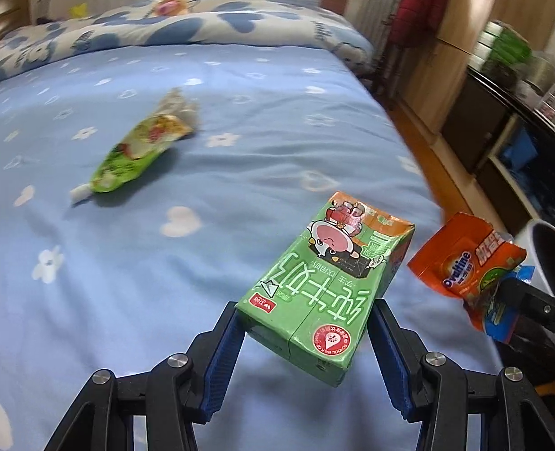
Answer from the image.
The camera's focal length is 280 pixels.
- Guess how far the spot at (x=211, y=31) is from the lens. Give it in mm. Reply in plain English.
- The z-distance from the camera to the spot at (x=211, y=31) is 724 mm.
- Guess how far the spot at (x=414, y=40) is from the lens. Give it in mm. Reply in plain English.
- The z-distance from the camera to the spot at (x=414, y=40) is 1414 mm.
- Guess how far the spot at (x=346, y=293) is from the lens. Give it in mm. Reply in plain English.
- The z-distance from the camera to the spot at (x=346, y=293) is 102 mm.
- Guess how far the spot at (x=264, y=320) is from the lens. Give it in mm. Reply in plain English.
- The z-distance from the camera to the spot at (x=264, y=320) is 97 mm.
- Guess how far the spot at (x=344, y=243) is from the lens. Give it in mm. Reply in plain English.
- The z-distance from the camera to the spot at (x=344, y=243) is 120 mm.
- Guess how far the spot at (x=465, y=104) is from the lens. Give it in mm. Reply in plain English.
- The z-distance from the camera to the spot at (x=465, y=104) is 1188 mm.
